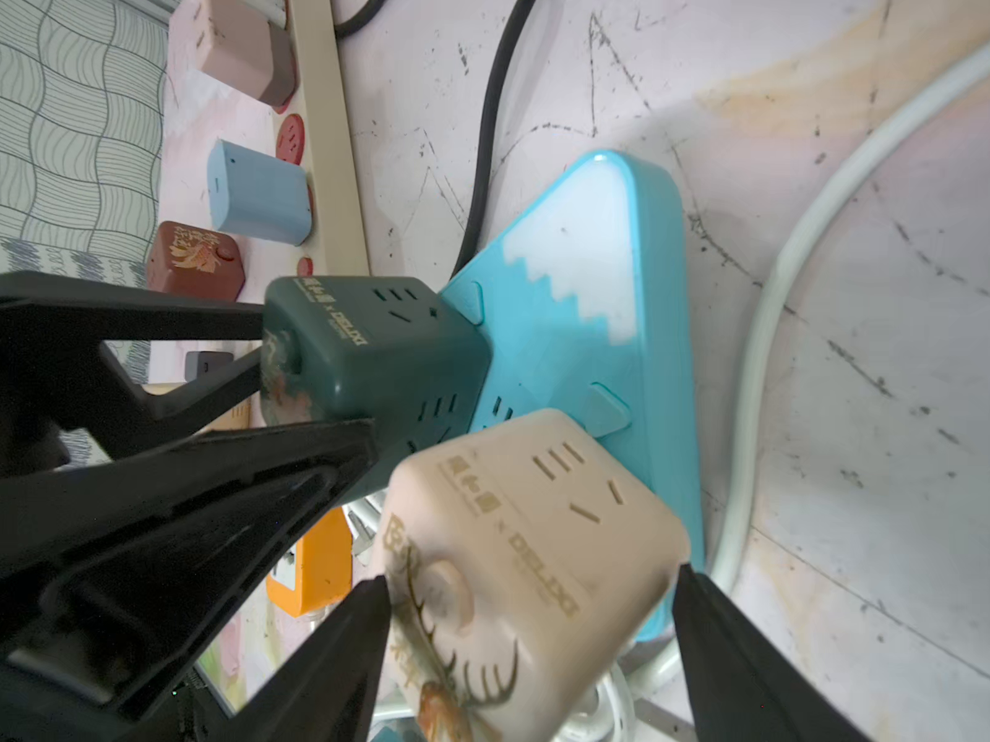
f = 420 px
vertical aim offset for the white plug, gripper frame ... 2.1 centimeters up.
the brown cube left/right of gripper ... Left.
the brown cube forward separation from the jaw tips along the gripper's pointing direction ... 28.3 centimeters.
